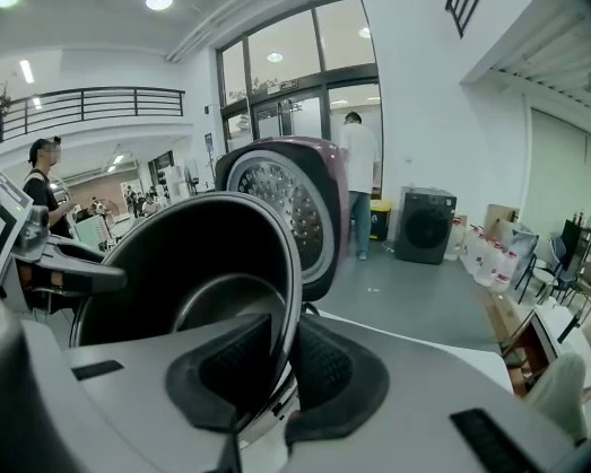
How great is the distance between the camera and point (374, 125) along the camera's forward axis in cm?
229.4

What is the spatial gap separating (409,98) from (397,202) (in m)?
1.534

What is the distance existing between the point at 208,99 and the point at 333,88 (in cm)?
284.6

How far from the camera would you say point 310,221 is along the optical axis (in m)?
0.225

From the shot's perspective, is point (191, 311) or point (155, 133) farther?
point (155, 133)

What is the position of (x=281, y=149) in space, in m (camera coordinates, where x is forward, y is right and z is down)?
(0.188, -0.015, -0.104)

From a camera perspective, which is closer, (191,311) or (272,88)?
(191,311)

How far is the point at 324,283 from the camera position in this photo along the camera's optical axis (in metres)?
0.240

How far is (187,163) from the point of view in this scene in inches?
147.11

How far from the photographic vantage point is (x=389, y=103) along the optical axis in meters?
1.913

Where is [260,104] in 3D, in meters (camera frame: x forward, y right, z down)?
(2.922, -0.684, -2.732)

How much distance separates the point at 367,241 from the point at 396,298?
32.15 inches

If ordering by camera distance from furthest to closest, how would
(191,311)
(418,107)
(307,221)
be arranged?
(418,107) → (307,221) → (191,311)

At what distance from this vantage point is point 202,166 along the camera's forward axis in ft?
12.464

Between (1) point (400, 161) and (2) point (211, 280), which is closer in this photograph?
(2) point (211, 280)

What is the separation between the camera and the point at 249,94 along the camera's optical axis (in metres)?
2.906

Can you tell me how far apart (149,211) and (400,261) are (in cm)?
585.7

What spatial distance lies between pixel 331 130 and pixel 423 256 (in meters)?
2.407

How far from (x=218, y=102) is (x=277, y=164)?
15.395 feet

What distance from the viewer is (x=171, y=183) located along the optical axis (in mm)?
3979

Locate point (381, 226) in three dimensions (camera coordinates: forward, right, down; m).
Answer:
(2.366, 1.249, -0.139)

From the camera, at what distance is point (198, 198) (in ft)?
0.501

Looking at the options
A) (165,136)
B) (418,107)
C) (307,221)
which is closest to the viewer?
(307,221)
